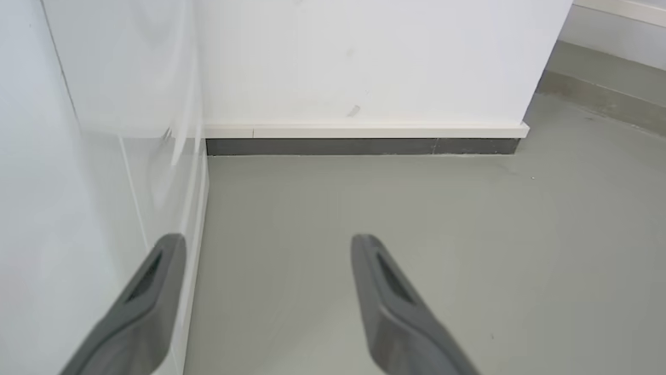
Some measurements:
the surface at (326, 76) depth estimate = 85.9 cm
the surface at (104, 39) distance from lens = 25.0 cm
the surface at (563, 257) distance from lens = 79.3 cm
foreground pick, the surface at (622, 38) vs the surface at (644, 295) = the surface at (644, 295)
